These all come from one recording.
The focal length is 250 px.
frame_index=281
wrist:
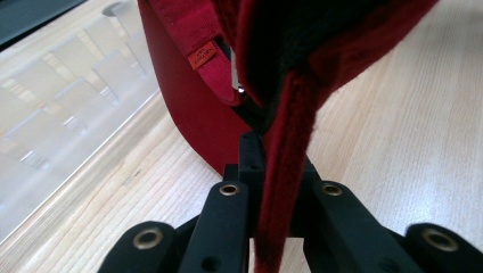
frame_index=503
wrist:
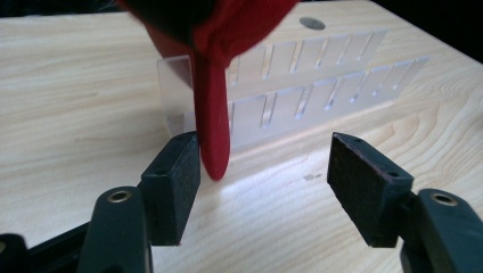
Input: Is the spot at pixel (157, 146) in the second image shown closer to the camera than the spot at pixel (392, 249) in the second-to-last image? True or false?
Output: False
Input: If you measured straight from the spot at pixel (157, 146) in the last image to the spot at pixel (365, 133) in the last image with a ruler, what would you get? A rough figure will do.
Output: 26 centimeters
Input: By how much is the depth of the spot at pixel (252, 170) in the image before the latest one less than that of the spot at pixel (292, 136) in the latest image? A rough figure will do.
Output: 21 centimeters
